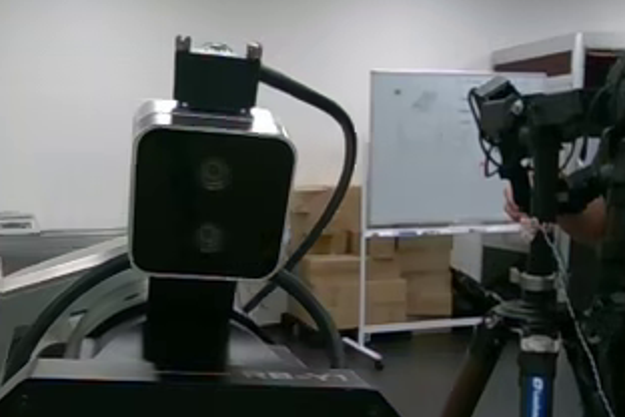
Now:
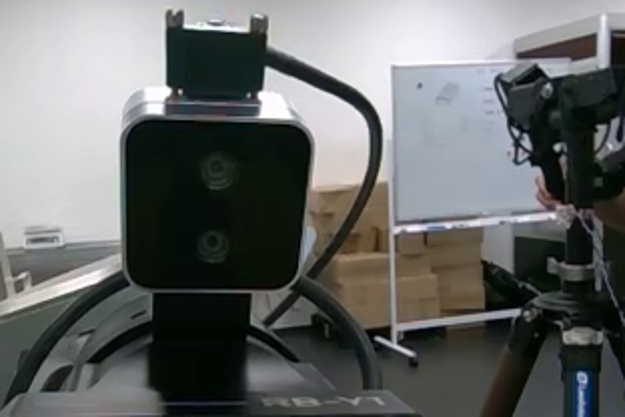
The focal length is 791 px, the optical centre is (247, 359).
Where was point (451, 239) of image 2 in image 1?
[421, 245]
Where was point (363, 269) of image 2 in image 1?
[334, 270]
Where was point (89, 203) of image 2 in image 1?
[63, 191]
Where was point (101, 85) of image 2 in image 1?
[81, 73]
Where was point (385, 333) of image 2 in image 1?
[353, 335]
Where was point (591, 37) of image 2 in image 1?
[567, 54]
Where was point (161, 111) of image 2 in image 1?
[168, 121]
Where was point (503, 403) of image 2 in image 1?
[463, 406]
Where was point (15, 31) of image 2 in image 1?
out of view
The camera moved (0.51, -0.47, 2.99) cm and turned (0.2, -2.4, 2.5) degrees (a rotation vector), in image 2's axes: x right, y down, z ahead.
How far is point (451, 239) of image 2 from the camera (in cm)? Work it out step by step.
Same point in image 1: (421, 245)
Lens distortion: small
Without the rotation = (421, 245) rotated by (-0.2, 2.4, -2.5) degrees = (451, 238)
Shift in y = 238 - 239 = -1 px, too small to triangulate
Depth: about 506.9 cm
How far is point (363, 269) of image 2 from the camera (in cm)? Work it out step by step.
Same point in image 1: (334, 270)
Lens distortion: small
Without the rotation = (334, 270) rotated by (-0.2, 2.4, -2.5) degrees = (364, 268)
Shift in x = 364 - 363 = 1 px, too small to triangulate
Depth: about 497.4 cm
